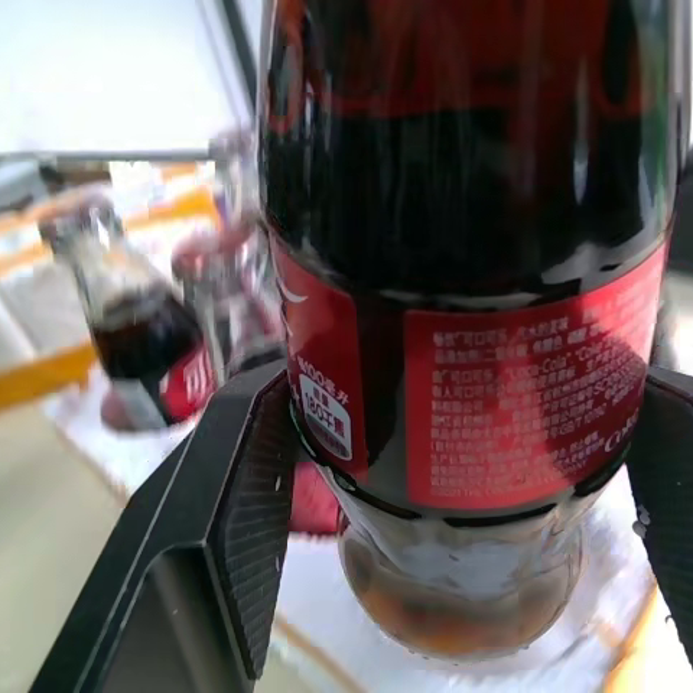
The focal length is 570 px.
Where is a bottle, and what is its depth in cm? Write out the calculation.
Position in the image: (146, 335)
Edges: (90, 328), (171, 290)
Apparent span = √((171 - 90)² + (328 - 290)²) = 89 px
Real span ≈ 4.0 cm
Depth = focal length × real span / apparent span = 570 × 4.0 / 89 = 25.6 cm
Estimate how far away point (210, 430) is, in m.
0.07
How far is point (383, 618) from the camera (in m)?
0.09
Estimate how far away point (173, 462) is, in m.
0.07
